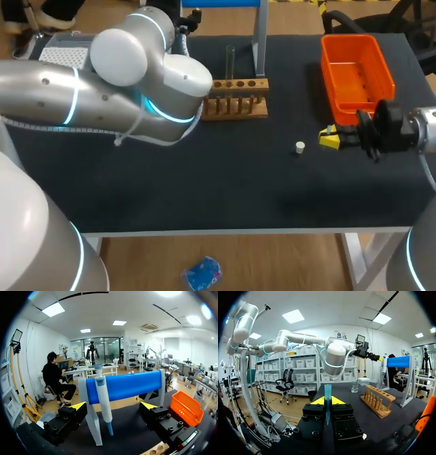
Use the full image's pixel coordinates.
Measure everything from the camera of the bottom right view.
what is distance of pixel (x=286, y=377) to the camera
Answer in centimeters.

The camera is separated from pixel (x=286, y=377) by 192.0 cm.

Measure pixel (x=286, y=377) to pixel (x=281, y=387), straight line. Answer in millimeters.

Pixel (x=281, y=387) lies at a distance from pixel (x=286, y=377) of about 428 mm.

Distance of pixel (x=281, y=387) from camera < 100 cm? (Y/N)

N

